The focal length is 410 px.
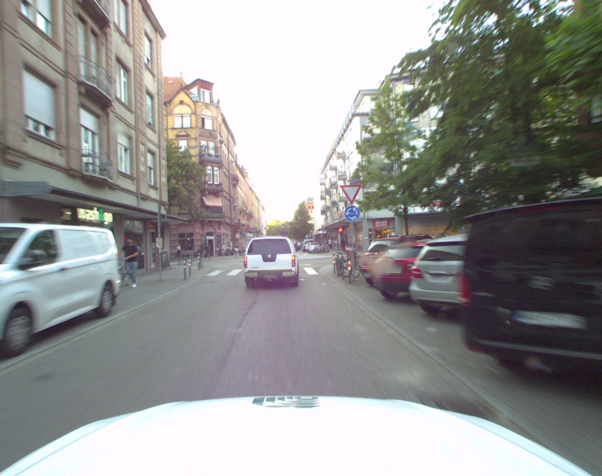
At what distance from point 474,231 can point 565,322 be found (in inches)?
48.1

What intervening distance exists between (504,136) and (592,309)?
1022 centimetres

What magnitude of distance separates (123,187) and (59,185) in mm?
5816

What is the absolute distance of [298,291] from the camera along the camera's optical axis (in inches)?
497

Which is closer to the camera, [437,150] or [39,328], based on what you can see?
[39,328]

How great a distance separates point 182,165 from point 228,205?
645 inches

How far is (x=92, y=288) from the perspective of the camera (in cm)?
786

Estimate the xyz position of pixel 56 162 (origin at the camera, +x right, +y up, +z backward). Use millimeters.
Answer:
(-8556, 2585, -13658)

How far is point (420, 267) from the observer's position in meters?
7.90

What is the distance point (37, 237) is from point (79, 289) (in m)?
1.36

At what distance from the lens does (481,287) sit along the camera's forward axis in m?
4.50

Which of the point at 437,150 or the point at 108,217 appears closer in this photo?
the point at 437,150

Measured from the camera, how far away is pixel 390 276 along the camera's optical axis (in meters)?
9.81

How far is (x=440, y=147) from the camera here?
12772 millimetres

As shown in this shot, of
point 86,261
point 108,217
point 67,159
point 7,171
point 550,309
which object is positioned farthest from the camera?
point 108,217

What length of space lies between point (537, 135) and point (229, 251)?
41759mm

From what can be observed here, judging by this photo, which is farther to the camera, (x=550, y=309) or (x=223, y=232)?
(x=223, y=232)

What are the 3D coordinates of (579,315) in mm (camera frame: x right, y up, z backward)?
(2513, -703, -3835)

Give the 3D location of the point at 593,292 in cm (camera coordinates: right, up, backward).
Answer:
(258, -48, -376)

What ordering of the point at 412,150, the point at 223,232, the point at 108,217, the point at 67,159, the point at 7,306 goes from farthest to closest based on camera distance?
the point at 223,232 > the point at 412,150 > the point at 108,217 > the point at 67,159 > the point at 7,306

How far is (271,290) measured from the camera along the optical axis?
13.0 metres

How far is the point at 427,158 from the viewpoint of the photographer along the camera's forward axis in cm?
1553

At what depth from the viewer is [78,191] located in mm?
15054
